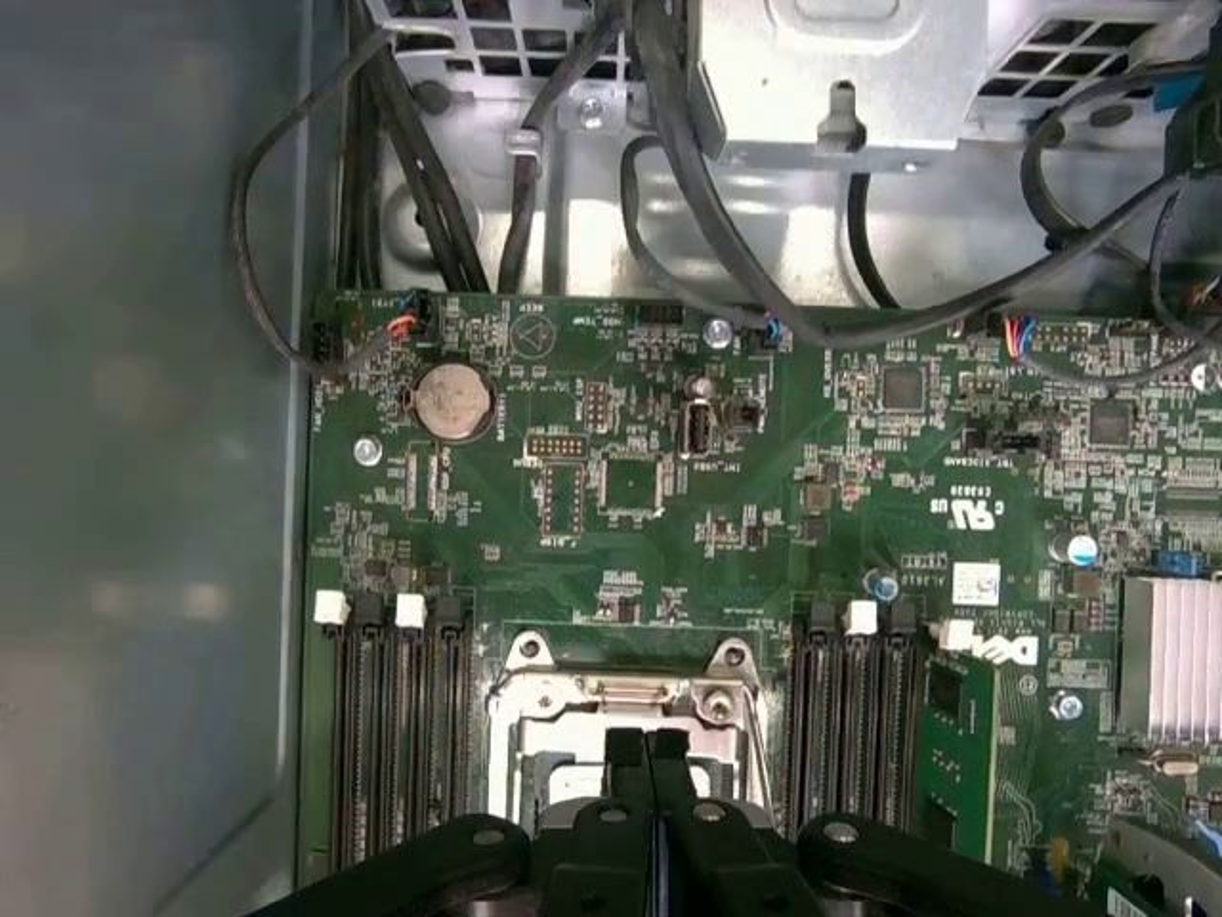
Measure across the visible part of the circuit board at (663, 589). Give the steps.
Actual size ≈ 22.5 cm
Endpoints: (308, 586), (1122, 594)
Size in the image = sqrt((1122 - 308)^2 + (594 - 586)^2) = 814 px
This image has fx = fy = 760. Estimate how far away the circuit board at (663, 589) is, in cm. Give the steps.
Depth = focal length * actual size / size in the image = 760 * 22.5 / 814 = 21.0 cm
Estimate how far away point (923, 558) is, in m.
0.208
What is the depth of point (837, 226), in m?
0.220
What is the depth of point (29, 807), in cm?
11.2
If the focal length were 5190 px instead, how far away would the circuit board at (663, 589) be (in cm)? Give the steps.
Depth = focal length * actual size / size in the image = 5190 * 22.5 / 814 = 143.5 cm
